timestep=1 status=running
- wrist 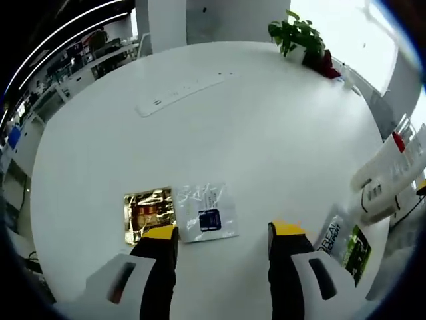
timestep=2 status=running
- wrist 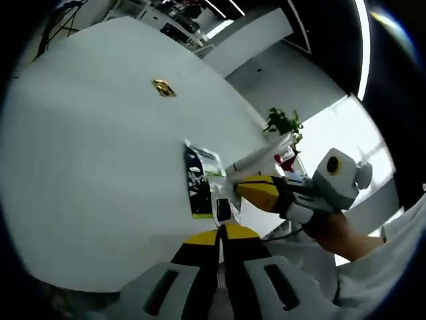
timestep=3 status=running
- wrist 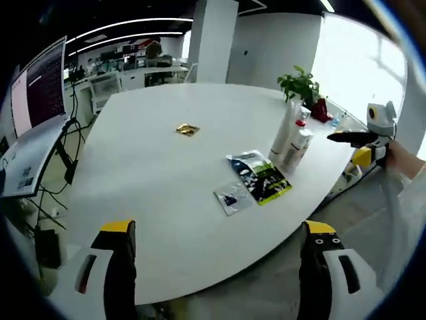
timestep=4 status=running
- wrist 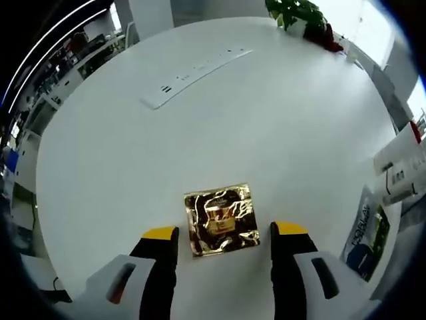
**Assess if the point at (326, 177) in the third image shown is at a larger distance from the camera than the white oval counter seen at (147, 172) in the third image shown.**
yes

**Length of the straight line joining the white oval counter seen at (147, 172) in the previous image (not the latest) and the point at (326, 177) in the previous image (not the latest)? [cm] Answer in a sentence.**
In the real scene, the white oval counter seen at (147, 172) in the previous image (not the latest) and the point at (326, 177) in the previous image (not the latest) are separated by 54.3 cm, point to point.

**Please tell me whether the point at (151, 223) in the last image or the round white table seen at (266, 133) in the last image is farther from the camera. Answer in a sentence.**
Comparing the point at (151, 223) in the last image with the round white table seen at (266, 133) in the last image, the object at greater depth is the round white table seen at (266, 133) in the last image.

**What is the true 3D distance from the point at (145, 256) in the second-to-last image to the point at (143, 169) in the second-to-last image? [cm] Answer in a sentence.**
From the point at (145, 256) in the second-to-last image to the point at (143, 169) in the second-to-last image it is 20.1 cm.

